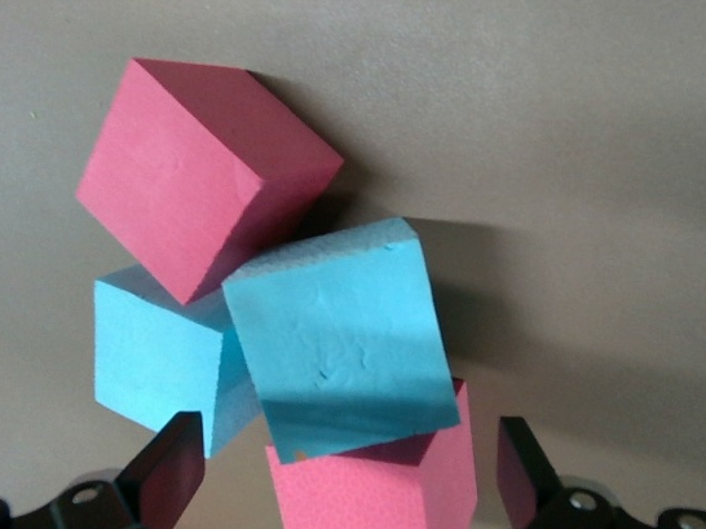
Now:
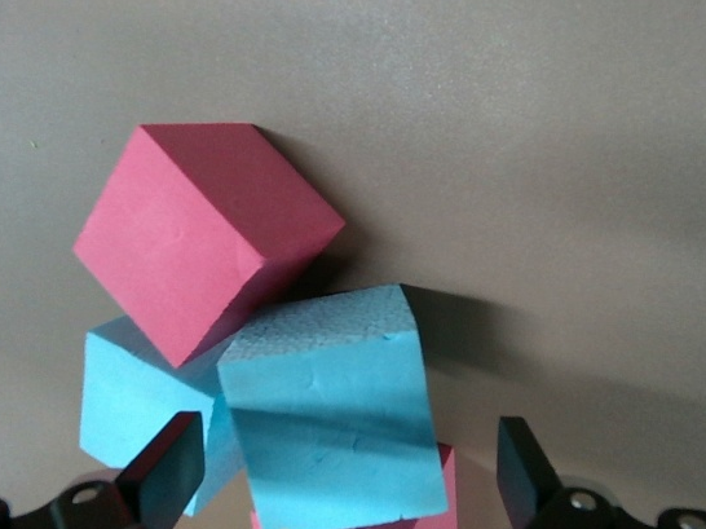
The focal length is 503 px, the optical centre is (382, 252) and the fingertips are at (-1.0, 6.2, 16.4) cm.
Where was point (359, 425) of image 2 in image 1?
[366, 338]
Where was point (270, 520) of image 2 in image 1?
[284, 440]
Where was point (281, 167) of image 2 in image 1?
[277, 108]
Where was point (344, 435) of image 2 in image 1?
[352, 349]
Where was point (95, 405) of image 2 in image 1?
[108, 354]
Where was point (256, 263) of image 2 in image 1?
[255, 185]
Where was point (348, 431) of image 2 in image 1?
[355, 345]
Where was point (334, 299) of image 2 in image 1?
[336, 233]
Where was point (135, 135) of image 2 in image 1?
[128, 69]
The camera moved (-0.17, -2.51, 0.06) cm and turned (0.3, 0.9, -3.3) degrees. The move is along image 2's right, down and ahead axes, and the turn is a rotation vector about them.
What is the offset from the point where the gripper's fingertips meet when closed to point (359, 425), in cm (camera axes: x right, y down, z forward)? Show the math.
In image 1: (366, 338)
Lens distortion: small
Corrected for the turn = (366, 338) rotated by (-0.3, -0.9, 3.3) degrees = (353, 339)
Disparity in y = 339 - 425 = -86 px
Pixels from centre = 339 - 252 = 87 px
Depth = (focal length * move down - pixels from centre * move ahead) / disparity = (503 * (-2.51) - 87 * 0.06) / (-86) = (-1262.53 - 5.22) / (-86) = -1267.75 / (-86) = 14.7 cm
Right of the camera = (x - centre x) * depth / focal length = (359 - 382) * 14.7 / 503 = -0.7 cm
Down from the camera = (y - centre y) * depth / focal length = (425 - 252) * 14.7 / 503 = 5.1 cm
From the fingertips = (right, down, depth) - fingertips = (-0.7, 5.1, 14.7) - (-1.0, 6.2, 16.4) = (0.3, -1.1, -1.7) cm
Between the fingers? maybe
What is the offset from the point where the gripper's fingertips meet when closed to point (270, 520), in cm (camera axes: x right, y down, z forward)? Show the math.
In image 1: (284, 440)
Lens distortion: small
Corrected for the turn = (284, 440) rotated by (-0.3, -0.9, 3.3) degrees = (265, 437)
Disparity in y = 437 - 520 = -83 px
Pixels from centre = 437 - 252 = 185 px
Depth = (focal length * move down - pixels from centre * move ahead) / disparity = (503 * (-2.51) - 185 * 0.06) / (-83) = (-1262.53 - 11.1) / (-83) = -1273.63 / (-83) = 15.3 cm
Right of the camera = (x - centre x) * depth / focal length = (270 - 382) * 15.3 / 503 = -3.4 cm
Down from the camera = (y - centre y) * depth / focal length = (520 - 252) * 15.3 / 503 = 8.2 cm
From the fingertips = (right, down, depth) - fingertips = (-3.4, 8.2, 15.3) - (-1.0, 6.2, 16.4) = (-2.4, 2.0, -1.1) cm
Between the fingers? no
